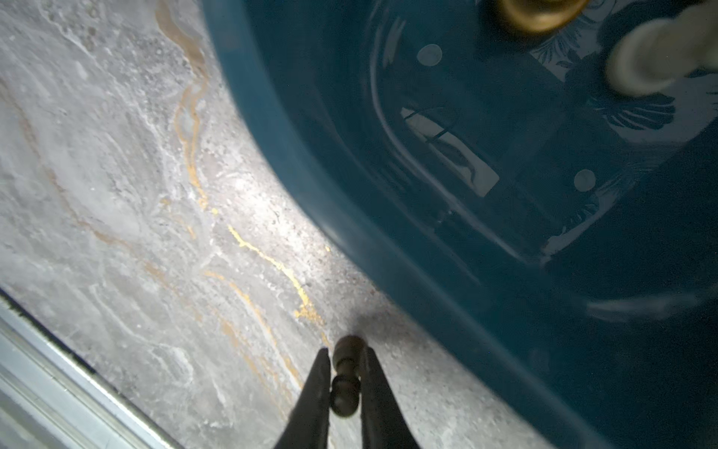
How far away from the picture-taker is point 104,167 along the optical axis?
109mm

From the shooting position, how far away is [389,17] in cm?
8.2

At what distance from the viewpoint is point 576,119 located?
8.2cm

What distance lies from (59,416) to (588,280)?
0.271 meters

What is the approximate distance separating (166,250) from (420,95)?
4.78 inches

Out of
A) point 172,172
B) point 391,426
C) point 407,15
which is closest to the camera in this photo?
point 391,426

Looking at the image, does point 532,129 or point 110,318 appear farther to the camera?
point 110,318

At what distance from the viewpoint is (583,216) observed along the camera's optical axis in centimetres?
8.7

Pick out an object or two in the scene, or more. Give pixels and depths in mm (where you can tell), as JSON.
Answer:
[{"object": "box", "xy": [294, 162]}, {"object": "counter", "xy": [136, 195], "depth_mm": 109}]

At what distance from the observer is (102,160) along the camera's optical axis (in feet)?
0.355

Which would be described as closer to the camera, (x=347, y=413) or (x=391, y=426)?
(x=391, y=426)

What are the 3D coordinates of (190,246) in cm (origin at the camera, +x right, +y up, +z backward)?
(-7.0, -1.1, -11.1)

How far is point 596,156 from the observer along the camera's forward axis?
8.3 cm

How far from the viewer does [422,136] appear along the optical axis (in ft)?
0.289

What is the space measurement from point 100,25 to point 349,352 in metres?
0.155

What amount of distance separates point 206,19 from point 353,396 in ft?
0.444

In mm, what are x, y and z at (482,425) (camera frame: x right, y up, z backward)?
(59, -84, -110)

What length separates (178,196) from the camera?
4.22 inches
